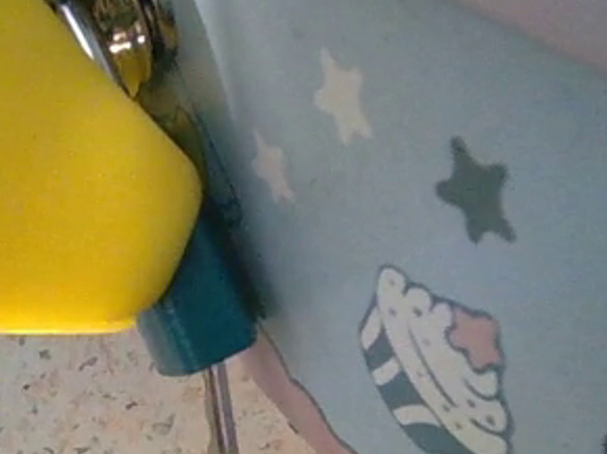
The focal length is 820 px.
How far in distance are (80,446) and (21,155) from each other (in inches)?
4.98

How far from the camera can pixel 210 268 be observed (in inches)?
3.35

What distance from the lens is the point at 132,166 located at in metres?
0.07

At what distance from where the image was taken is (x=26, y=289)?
2.46 inches

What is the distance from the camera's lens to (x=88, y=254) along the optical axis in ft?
0.22

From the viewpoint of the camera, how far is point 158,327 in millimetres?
84

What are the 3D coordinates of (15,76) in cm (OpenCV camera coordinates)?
(-2.0, -1.1, 5.7)

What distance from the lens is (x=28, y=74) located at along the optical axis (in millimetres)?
58

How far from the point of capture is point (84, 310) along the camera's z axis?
69 mm

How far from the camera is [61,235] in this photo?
0.06 m

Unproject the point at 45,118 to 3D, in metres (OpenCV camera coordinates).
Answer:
(-0.019, -0.008, 0.060)

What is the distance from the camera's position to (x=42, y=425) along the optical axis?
17.7 centimetres

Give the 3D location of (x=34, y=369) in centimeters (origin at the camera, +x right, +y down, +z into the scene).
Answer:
(-6.3, 3.3, 18.7)
